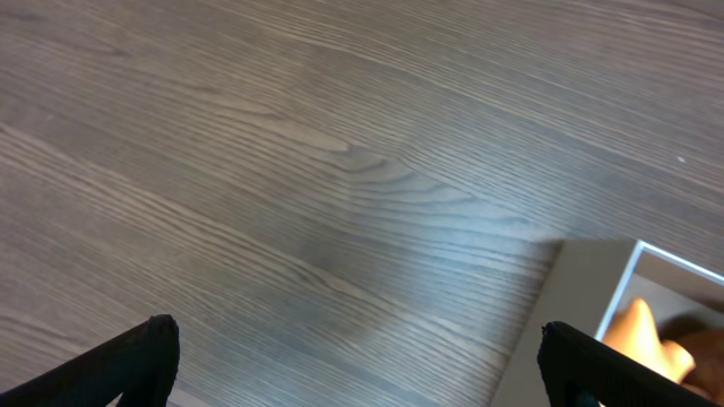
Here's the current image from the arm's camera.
Question: Need depth of pixel (410, 155) from the camera.
Answer: 0.361 m

Question: Find the depth of pixel (169, 329).
Answer: 0.090 m

Question: How far off is pixel (620, 260) from whoever took this picture?
Answer: 0.251 m

Question: how about pixel (272, 276), is it farther than 0.5 m from the camera
True or false?
Answer: false

